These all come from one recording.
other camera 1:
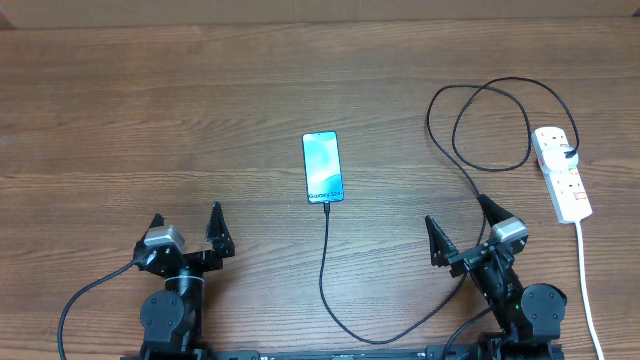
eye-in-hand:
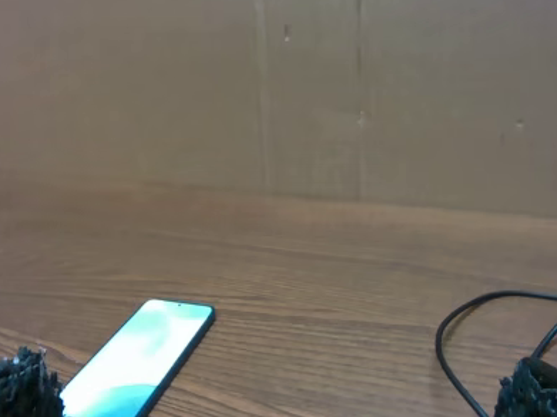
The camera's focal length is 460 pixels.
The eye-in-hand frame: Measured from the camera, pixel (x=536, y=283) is 43.5 centimeters away.
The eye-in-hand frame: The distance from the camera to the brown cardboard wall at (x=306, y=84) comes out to 62.4 centimeters.
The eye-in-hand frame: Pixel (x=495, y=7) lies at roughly 50.4 centimeters from the camera.
